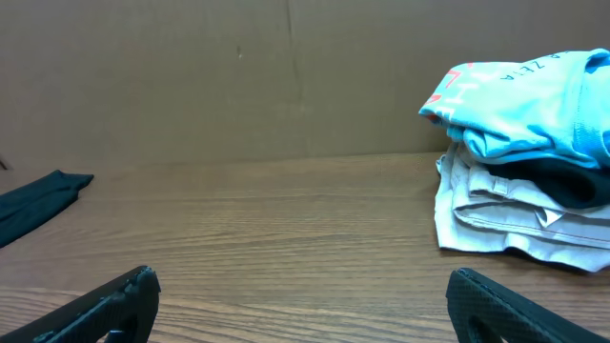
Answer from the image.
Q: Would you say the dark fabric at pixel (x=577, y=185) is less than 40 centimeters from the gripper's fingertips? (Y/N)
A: Y
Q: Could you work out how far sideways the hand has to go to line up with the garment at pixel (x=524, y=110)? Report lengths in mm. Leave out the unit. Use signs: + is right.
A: 216
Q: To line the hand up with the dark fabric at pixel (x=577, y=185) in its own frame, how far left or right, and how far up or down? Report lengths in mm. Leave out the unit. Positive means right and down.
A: [242, 53]
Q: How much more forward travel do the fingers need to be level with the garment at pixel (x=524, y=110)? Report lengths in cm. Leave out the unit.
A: 22.7
